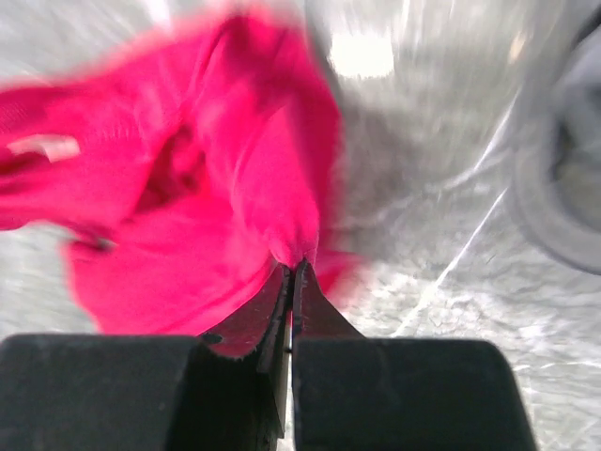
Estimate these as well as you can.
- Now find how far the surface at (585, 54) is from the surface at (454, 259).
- 6.2 inches
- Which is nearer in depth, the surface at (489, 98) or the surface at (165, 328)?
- The surface at (489, 98)
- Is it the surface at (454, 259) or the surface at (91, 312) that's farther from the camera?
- The surface at (91, 312)
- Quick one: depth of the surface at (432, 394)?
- 1.2 inches
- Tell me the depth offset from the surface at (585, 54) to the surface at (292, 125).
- 4.8 inches
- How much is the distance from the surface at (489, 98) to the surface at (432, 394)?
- 8.6 inches
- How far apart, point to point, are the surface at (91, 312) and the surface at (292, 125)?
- 12.5 inches
